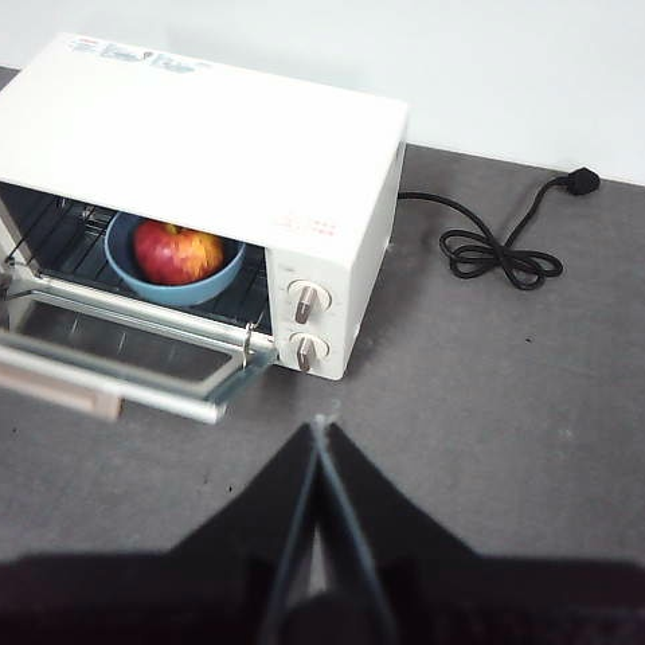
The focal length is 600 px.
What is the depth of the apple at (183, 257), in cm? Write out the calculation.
Physical size ~ 7.8 cm
Endpoints: (133, 247), (221, 265)
Size in pixels = sqrt((221 - 133)**2 + (265 - 247)**2) = 90 px
Distance = focal length * physical size / size in pixels = 600 * 7.8 / 90 = 52.0 cm
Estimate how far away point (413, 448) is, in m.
0.58
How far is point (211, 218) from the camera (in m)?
0.46
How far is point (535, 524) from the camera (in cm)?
54.1
